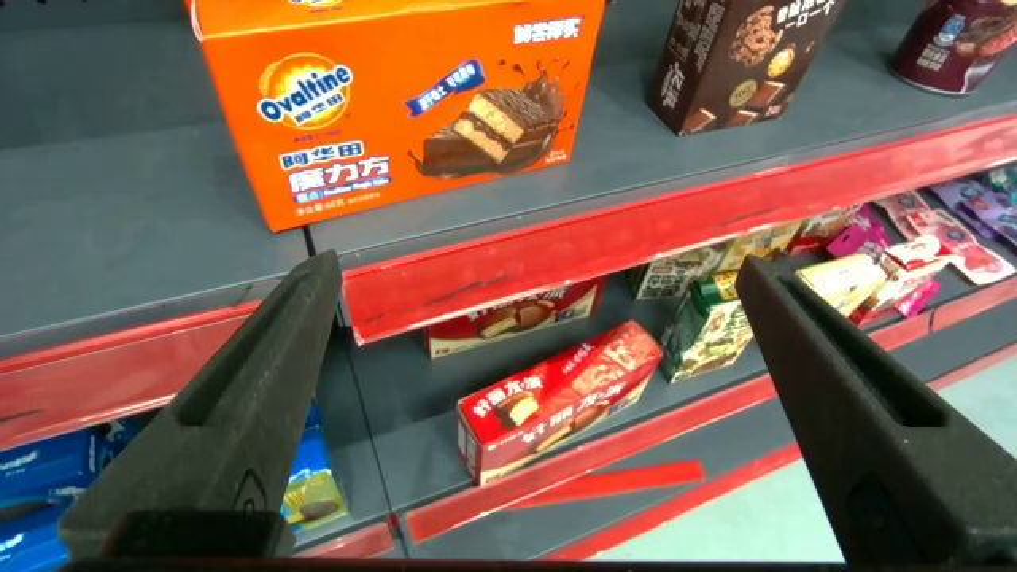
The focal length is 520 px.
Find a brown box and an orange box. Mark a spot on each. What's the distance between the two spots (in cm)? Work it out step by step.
Brown box: pixel (742, 42), depth ≈ 29.4 cm
Orange box: pixel (401, 100), depth ≈ 23.3 cm
Gap across the image ≈ 18.9 cm
Depth gap = 29.4 − 23.3 = 6.1 cm
Straight-line distance = √(gap across the image² + depth gap²) = √(18.9² + 6.1²) = 19.9 cm
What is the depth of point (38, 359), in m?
0.212
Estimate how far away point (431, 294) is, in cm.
27.0
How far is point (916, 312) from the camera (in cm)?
71.0
